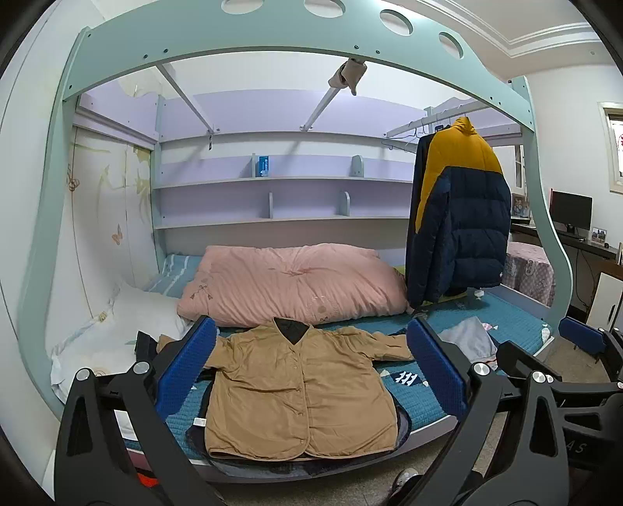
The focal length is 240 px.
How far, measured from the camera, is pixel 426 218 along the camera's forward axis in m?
0.791

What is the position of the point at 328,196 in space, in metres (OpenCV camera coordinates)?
(0.099, -0.338, 1.468)

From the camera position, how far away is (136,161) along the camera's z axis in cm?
97.1

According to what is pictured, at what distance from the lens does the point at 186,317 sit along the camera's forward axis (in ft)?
2.728

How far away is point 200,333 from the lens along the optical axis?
10.1cm

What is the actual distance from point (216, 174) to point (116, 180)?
62.5cm

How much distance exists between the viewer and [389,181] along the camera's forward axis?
4.956 feet

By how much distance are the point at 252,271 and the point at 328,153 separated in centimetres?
92.7

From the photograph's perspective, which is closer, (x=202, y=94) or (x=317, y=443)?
(x=317, y=443)

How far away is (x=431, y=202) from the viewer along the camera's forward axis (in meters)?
0.763

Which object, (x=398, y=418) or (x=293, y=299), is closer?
(x=398, y=418)

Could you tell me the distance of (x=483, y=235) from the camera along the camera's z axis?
868 millimetres

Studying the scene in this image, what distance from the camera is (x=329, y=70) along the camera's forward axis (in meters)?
1.281

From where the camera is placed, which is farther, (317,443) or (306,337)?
(306,337)

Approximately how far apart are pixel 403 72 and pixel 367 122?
2.022 ft

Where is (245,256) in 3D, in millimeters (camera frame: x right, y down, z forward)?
(-309, 26, 1094)

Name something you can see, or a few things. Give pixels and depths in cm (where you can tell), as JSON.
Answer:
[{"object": "pink quilt", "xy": [292, 283], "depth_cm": 95.6}, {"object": "tan button-front jacket", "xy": [295, 393], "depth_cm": 57.1}, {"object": "white pillow", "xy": [116, 334], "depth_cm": 60.4}, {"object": "grey garment", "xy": [467, 343], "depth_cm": 66.3}, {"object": "teal bed cover", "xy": [513, 323]}]

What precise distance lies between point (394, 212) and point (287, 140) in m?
0.856
